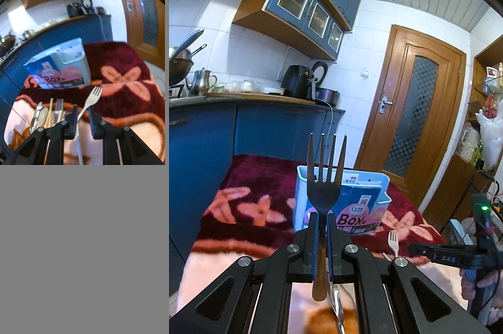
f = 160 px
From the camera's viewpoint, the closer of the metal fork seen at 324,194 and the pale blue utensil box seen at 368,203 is the metal fork.
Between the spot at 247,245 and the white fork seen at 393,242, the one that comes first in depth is the spot at 247,245.
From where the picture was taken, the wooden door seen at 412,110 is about 1345 mm away.
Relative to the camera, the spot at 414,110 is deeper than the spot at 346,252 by 1267 mm.
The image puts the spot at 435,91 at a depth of 1200 mm.
